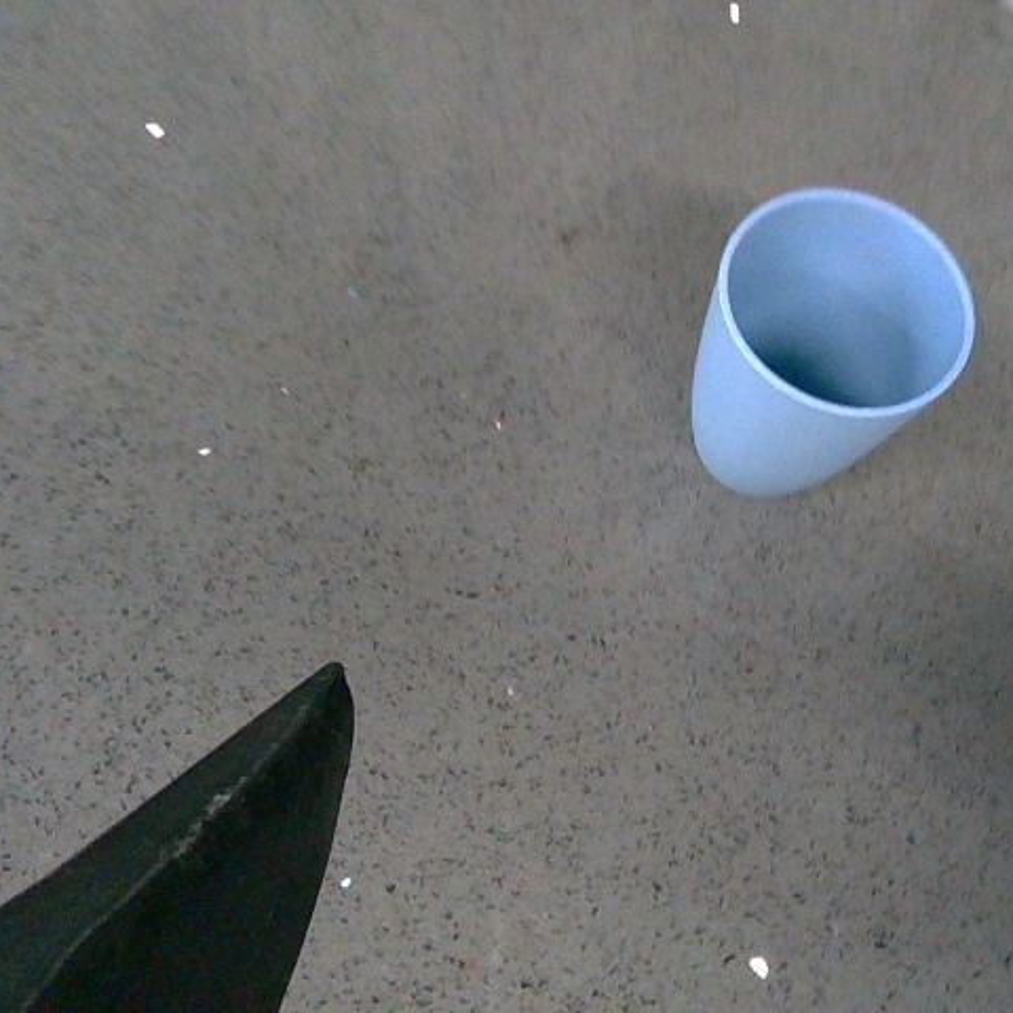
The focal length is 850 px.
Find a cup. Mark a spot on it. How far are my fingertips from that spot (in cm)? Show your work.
Where the fingertips would meet: at (691, 696), depth ≈ 10.2 cm
Cup: at (841, 315), depth ≈ 30.3 cm
Ahead = object depth − fingertip depth = 30.3 − 10.2 = 20.1 cm
Right of the fingertips ≈ 7.2 cm
Down from the fingertips ≈ -9.5 cm
Total distance = √(ahead² + right² + down²) = √(20.1² + 7.2² + (-9.5)²) = 23.4 cm
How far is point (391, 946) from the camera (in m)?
0.266
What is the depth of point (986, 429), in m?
0.360
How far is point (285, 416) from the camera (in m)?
0.322
